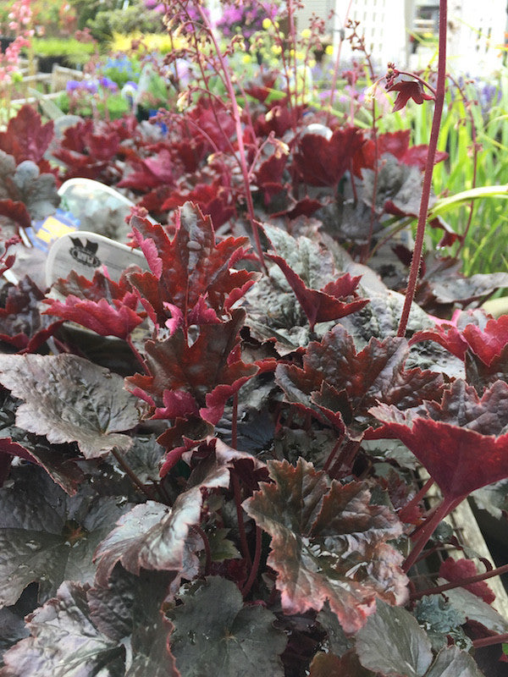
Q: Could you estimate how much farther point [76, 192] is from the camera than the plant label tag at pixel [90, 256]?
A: Point [76, 192] is 11.6 cm farther back.
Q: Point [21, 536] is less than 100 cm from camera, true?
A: yes
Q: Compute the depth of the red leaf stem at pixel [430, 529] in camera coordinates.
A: About 40.8 cm.
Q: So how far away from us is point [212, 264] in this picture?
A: That's 44.8 cm.
